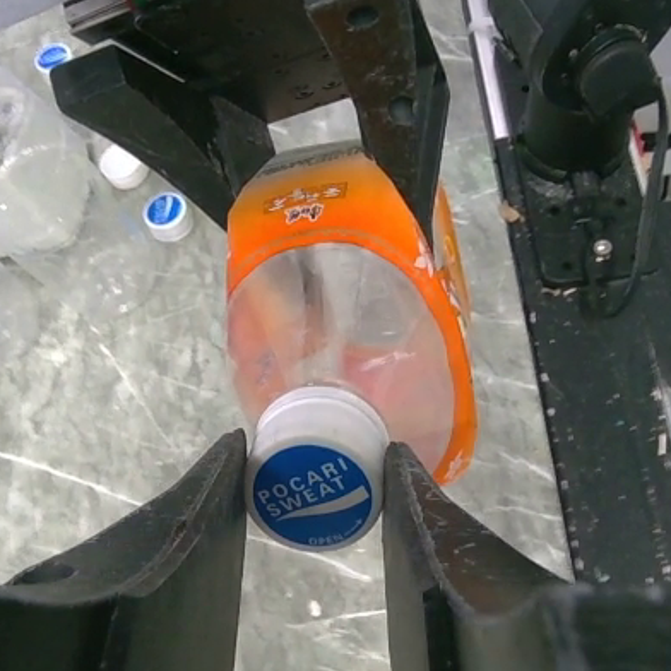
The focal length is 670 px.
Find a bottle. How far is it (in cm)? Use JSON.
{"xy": [348, 351], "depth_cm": 17.1}
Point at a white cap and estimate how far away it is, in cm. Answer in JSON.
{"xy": [322, 440], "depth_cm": 13.5}
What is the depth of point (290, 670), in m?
0.050
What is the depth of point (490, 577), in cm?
7.8
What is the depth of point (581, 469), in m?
0.357
